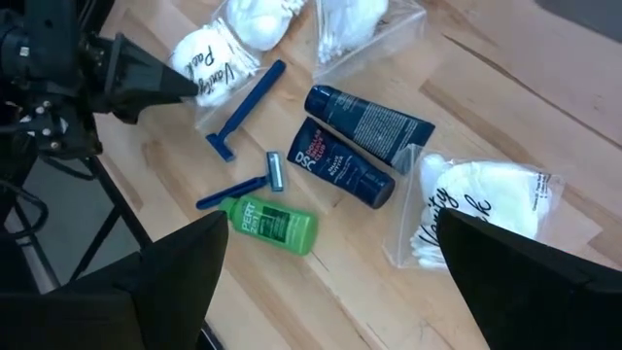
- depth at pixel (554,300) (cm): 6.3
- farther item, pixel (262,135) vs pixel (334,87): pixel (262,135)
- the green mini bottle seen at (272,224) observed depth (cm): 27.9
